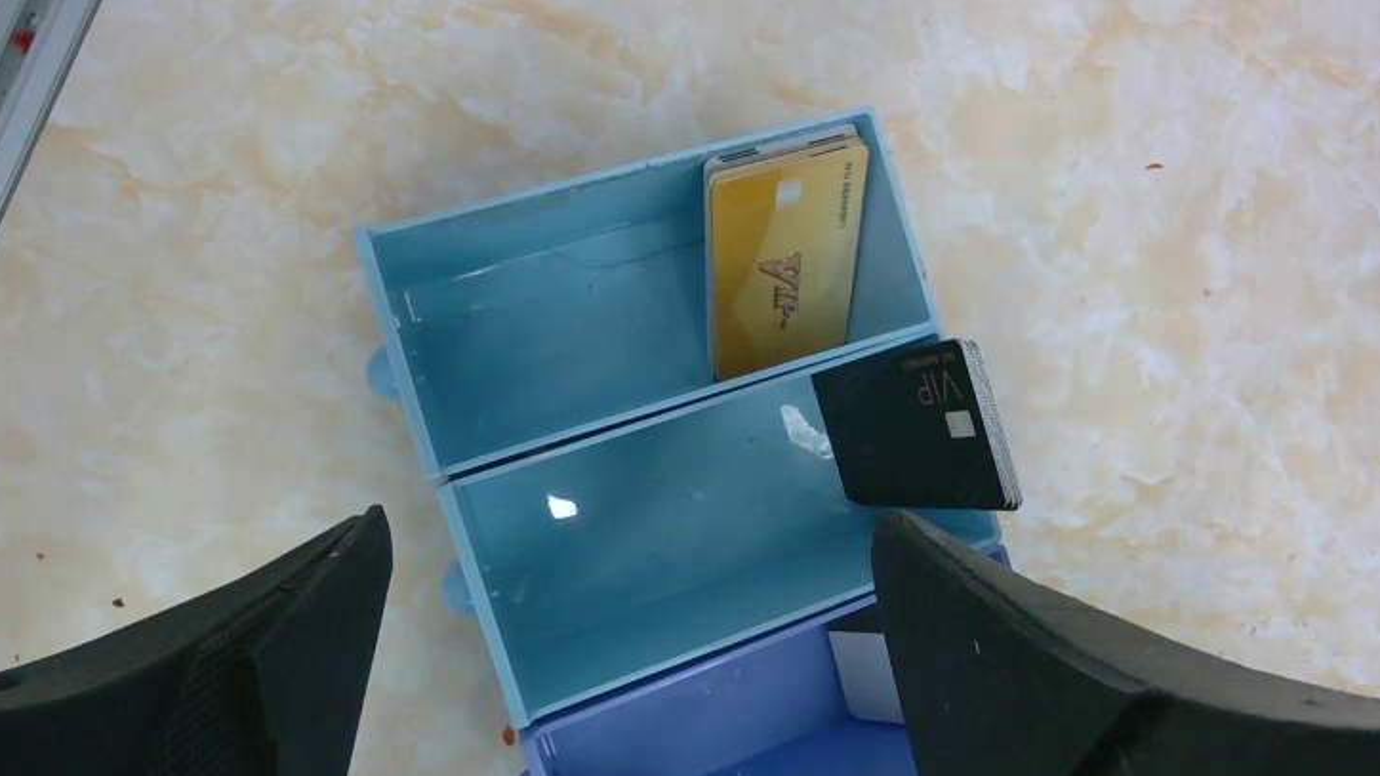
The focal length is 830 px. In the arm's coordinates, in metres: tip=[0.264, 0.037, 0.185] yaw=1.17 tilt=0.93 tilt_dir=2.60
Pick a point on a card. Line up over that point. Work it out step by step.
Card: at (786, 201)
Spot straight below the gripper: (549, 498)
Offset right in the image ≈ 0.070 m
Offset up in the image ≈ 0.098 m
Image right, in the arm's axes = (cos(yaw), sin(yaw)) = (cos(1.17), sin(1.17)) = (0.390, 0.921)
Image up, in the arm's axes = (-sin(yaw), cos(yaw)) = (-0.921, 0.390)
Move = offset right * image right + offset up * image up = 0.070 * (0.390, 0.921) + 0.098 * (-0.921, 0.390) = (-0.063, 0.103) m
Target = tip + move = (0.264, 0.037) + (-0.063, 0.103) = (0.201, 0.140) m
Distance to move = sqrt((-0.063)^2 + 0.103^2) = 0.121 m
Lined up before moving (within 0.02 m)? 0.121 >= 0.02, so no
